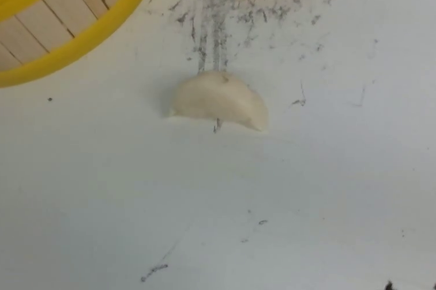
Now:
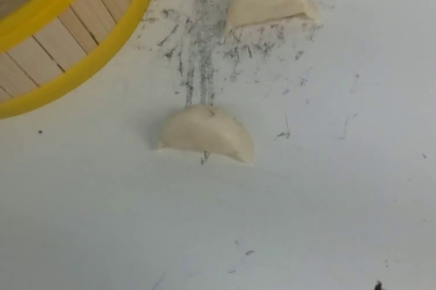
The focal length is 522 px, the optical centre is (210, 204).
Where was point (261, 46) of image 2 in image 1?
[276, 10]
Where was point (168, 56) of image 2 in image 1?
[180, 21]
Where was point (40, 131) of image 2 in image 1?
[49, 98]
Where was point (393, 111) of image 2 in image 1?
[412, 78]
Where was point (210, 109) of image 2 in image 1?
[223, 76]
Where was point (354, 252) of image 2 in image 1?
[370, 222]
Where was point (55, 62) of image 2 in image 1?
[64, 27]
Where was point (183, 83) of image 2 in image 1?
[195, 49]
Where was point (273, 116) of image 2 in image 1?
[288, 83]
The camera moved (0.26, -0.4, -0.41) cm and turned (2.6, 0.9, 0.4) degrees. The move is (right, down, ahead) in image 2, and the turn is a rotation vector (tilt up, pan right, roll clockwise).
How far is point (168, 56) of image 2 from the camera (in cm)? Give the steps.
In image 1: (180, 21)
Lens distortion: small
Corrected for the turn = (180, 21) rotated by (-2.6, -0.9, -0.4) degrees = (171, 47)
Disparity in y = 47 - 56 = -9 px, too small to triangulate
Estimated depth ~ 33.7 cm
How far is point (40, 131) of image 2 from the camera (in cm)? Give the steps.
In image 1: (49, 98)
Lens distortion: small
Corrected for the turn = (49, 98) rotated by (-2.6, -0.9, -0.4) degrees = (41, 123)
Disparity in y = 123 - 131 = -8 px, too small to triangulate
Estimated depth ~ 34.3 cm
